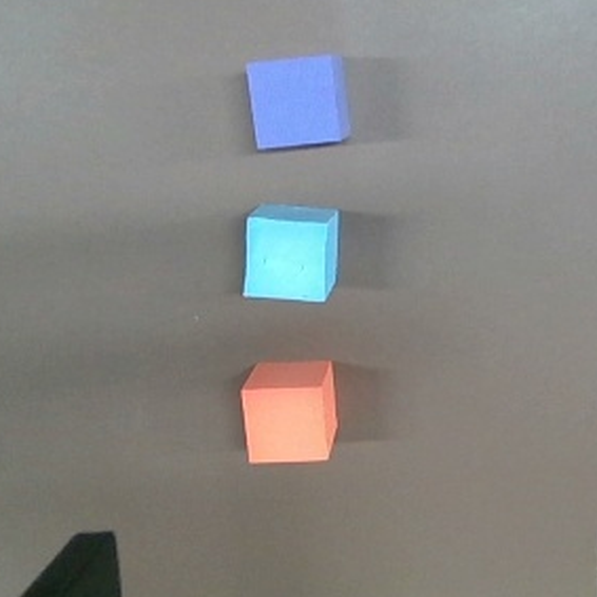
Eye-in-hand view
Input: distance from camera to the orange block at (285, 395)?
[1] 62 centimetres [2] 124 centimetres
Output: [1]
Input: What's the minimum gripper opening that fits around the orange block at (285, 395)?
[1] 12 centimetres [2] 7 centimetres
Output: [2]
Input: please estimate depth for the blue block at (298, 95)
[1] 57 centimetres [2] 32 centimetres
Output: [1]
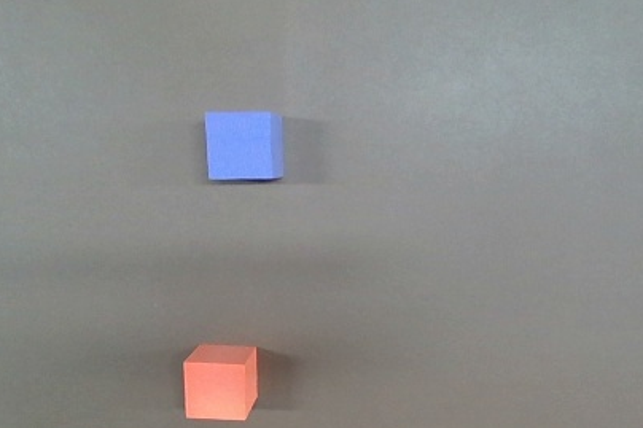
Input: distance from camera to the blue block at (242, 140)?
[1] 110 centimetres [2] 57 centimetres [3] 29 centimetres
Output: [2]
Input: please estimate depth for the orange block at (222, 387)
[1] 88 centimetres [2] 44 centimetres [3] 125 centimetres [4] 62 centimetres
Output: [4]
